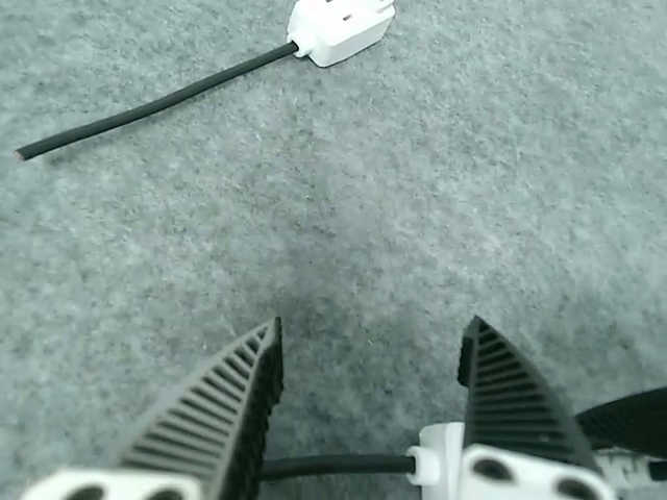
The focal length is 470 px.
The point at (617,408) has a depth from the camera of 14.7 cm.
The outlet at (339,21) lies at roughly 21.8 cm from the camera.
Judging by eye, the point at (546,119) is 27.9 cm from the camera.
The real-world distance between the point at (341,295) and the outlet at (339,21) is approximately 12.8 cm.
The z-distance from the camera to the point at (352,164) is 21.2 cm.
The offset in depth of the point at (241,144) relative to the point at (409,466) is 4.1 cm.
Taking the point at (470,476) as the reference, the point at (341,295) is farther away by 11.4 cm.
